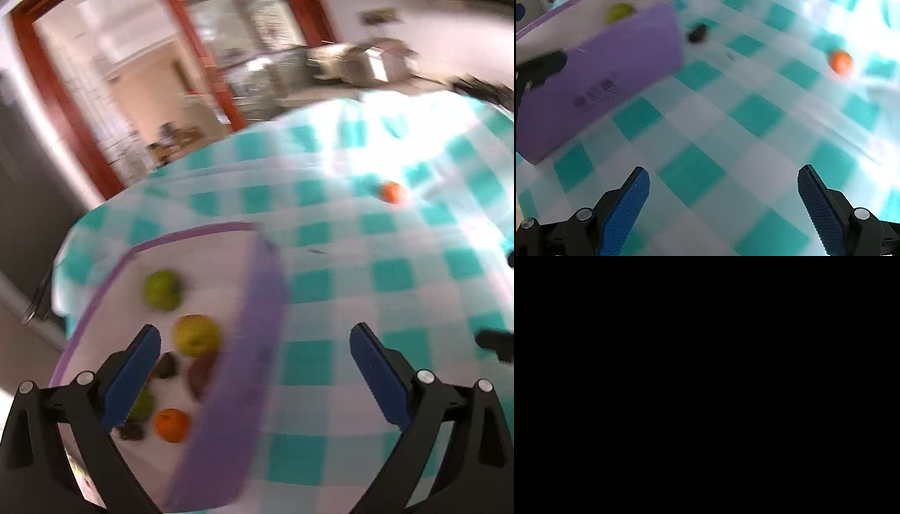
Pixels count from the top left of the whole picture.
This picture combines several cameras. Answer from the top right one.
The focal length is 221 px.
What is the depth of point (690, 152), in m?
0.246
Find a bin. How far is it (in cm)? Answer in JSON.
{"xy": [598, 85], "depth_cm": 24.5}
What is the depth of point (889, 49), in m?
0.301
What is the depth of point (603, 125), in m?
0.270
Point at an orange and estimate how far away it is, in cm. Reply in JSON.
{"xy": [841, 61], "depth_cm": 31.2}
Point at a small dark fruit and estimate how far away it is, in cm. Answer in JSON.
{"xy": [698, 33], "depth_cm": 36.9}
